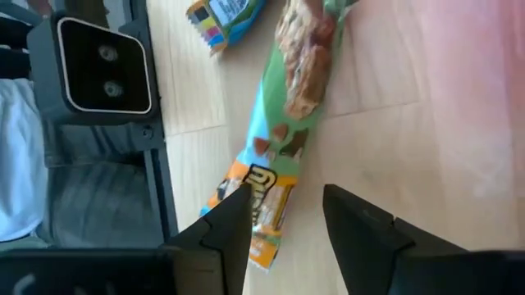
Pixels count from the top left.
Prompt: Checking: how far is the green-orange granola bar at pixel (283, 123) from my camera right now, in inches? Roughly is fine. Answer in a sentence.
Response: It's 4 in away.

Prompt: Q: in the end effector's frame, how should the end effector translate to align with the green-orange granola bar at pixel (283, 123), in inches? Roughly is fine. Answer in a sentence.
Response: Adjust 0 in to the left and 1 in up.

